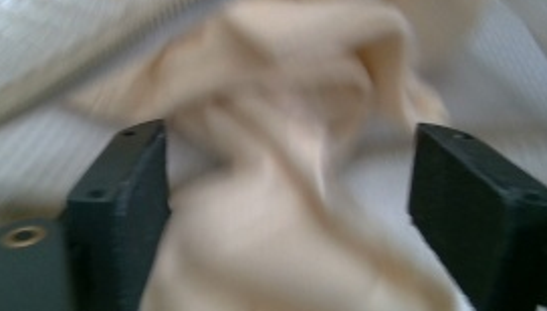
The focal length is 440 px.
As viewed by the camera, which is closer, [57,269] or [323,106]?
[57,269]

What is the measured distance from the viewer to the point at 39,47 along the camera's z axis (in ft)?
0.45

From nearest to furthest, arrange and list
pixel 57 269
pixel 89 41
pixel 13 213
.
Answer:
pixel 57 269, pixel 13 213, pixel 89 41

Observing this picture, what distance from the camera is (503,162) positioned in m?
0.09

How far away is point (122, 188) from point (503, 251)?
0.212ft

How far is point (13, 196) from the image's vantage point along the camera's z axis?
0.11 m

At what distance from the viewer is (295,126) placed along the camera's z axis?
0.15 metres

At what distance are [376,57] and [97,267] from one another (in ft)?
0.40

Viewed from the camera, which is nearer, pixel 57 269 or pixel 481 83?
pixel 57 269

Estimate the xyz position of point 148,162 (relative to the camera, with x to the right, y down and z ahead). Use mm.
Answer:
(-25, 1, 87)

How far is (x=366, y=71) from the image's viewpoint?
16.2cm

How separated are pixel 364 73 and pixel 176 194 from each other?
8.0 centimetres

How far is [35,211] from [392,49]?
126 mm

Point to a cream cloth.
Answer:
(283, 239)

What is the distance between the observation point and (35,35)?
14.3cm

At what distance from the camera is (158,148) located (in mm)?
94

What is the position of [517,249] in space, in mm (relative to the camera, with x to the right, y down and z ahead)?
(40, 15, 74)

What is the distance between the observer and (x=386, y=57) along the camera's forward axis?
0.526 ft
